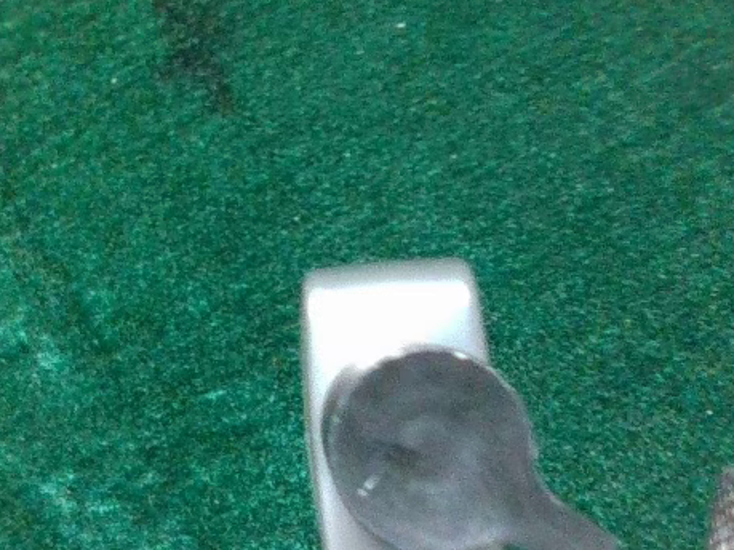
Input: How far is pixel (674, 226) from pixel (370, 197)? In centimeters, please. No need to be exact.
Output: 9
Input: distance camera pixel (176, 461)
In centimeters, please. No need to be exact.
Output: 28
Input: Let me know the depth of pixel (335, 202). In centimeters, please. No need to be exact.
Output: 28
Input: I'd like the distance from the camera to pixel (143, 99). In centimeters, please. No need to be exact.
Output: 28
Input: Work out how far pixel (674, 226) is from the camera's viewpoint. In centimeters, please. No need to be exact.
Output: 29
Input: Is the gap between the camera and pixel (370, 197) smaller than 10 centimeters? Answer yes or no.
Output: no
